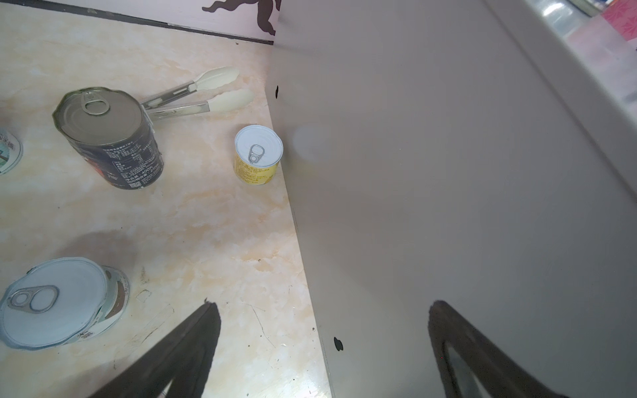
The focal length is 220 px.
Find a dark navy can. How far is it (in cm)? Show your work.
Position in the image: (110, 138)
Edges: (87, 161), (141, 106)
Size in the image = √((141 − 87)² + (161 − 106)²) = 77 px
Real size ≈ 8.4 cm
Depth = focal length × real size ÷ size in the image = 220 × 8.4 ÷ 77 = 24.0 cm
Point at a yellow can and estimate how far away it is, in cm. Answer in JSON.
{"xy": [258, 155], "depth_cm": 34.6}
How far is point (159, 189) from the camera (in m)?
0.33
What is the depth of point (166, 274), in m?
0.29
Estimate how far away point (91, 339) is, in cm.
24.4
